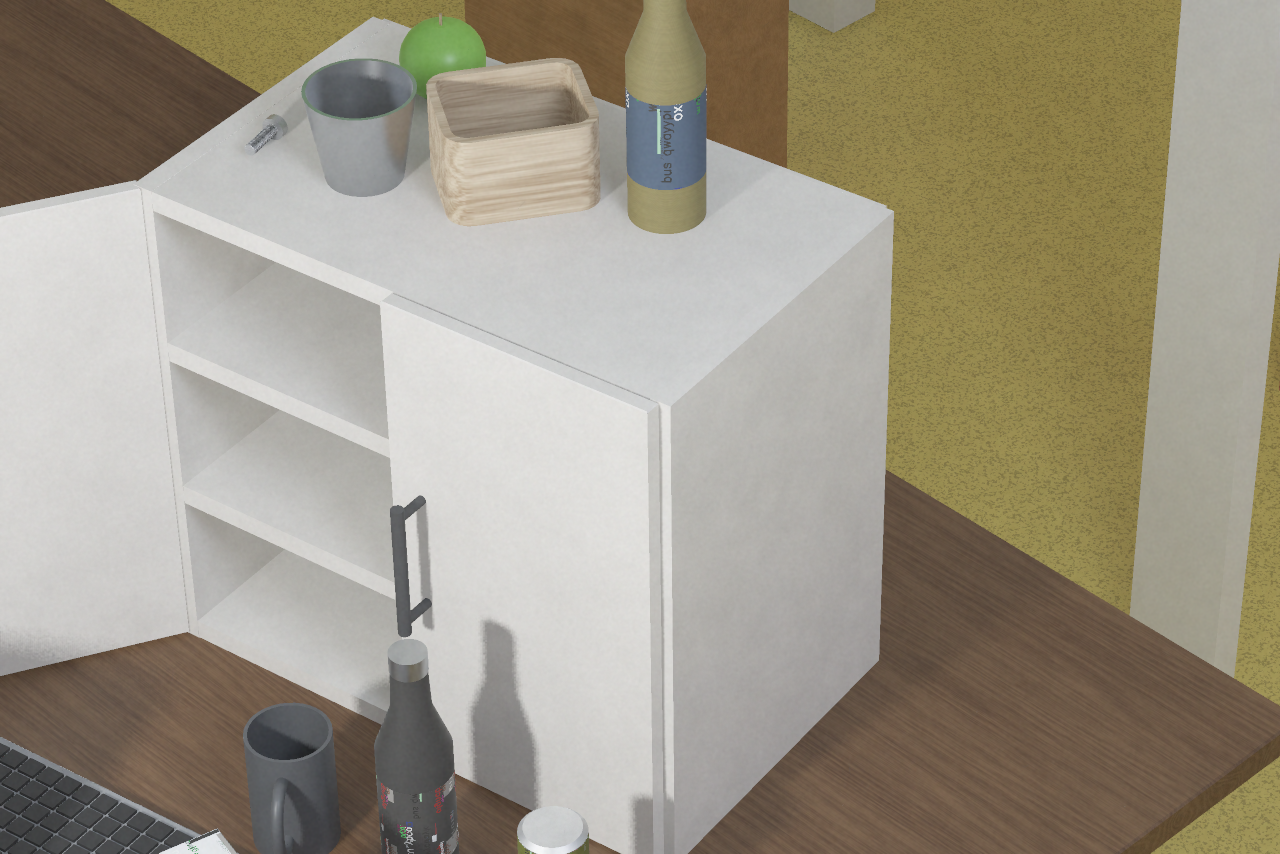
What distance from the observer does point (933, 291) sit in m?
4.669

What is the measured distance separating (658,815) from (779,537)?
0.771ft

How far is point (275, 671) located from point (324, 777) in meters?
0.234

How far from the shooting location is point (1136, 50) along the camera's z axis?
16.727 feet

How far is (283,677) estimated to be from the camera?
319.4 cm

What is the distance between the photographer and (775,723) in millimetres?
3074

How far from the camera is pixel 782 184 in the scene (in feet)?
9.710

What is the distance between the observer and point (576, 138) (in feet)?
9.493

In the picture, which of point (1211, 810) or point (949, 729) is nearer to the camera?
point (949, 729)

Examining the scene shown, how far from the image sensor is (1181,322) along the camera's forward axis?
148.91 inches

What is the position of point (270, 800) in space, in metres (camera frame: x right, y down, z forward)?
(-0.286, 0.289, 2.980)

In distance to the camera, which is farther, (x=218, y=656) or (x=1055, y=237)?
(x=1055, y=237)

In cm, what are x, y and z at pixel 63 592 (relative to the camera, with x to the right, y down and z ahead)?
(-47.4, 13.6, 316.8)

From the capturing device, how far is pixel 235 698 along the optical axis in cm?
317.4

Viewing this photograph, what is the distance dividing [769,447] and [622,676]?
0.205 metres

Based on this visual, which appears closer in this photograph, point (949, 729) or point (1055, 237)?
point (949, 729)

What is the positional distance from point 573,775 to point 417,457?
28.9 cm

